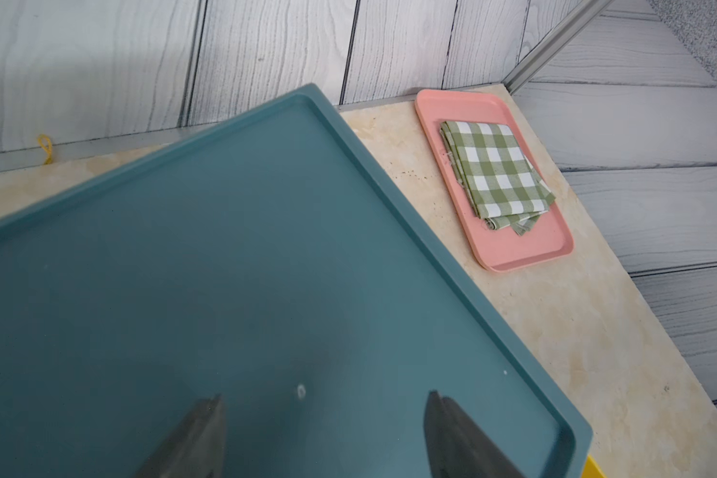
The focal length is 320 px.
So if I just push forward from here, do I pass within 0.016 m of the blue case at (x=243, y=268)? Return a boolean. false
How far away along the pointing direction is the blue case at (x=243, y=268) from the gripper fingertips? 4 cm
